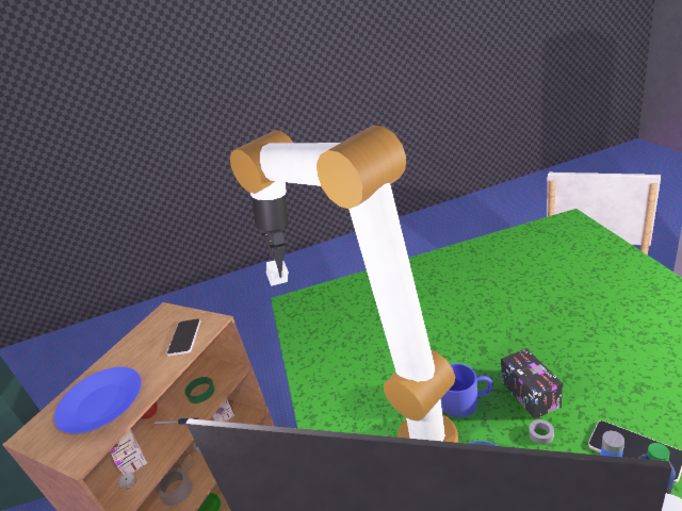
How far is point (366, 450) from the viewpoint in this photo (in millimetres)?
627

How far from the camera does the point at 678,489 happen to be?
3.098 feet

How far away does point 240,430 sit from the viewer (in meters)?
0.669

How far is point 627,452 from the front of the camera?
1.012 metres

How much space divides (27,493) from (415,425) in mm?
2129

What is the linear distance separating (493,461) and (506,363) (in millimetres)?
624

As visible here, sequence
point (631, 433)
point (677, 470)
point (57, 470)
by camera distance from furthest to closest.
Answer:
point (57, 470), point (631, 433), point (677, 470)

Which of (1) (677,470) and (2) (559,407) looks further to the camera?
(2) (559,407)

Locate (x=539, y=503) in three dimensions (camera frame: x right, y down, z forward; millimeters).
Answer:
(231, 288, 601)

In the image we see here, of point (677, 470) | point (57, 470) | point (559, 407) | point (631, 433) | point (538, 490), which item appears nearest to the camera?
point (538, 490)

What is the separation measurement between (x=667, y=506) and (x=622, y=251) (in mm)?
919

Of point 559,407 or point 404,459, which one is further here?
point 559,407

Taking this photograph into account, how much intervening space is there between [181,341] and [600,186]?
1.767 metres

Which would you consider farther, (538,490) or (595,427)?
(595,427)

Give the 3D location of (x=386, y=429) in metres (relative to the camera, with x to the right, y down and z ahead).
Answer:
(0.103, 0.395, 1.175)

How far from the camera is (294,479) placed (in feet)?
2.307

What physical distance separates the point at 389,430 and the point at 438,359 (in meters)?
0.264

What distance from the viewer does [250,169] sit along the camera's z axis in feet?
3.368

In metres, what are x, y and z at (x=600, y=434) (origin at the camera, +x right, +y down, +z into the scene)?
(0.528, 0.366, 1.055)

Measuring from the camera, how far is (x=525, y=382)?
111.4 centimetres

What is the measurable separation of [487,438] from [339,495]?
52.1 centimetres

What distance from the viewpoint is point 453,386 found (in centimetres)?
123.0

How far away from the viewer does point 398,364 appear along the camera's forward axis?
0.972m
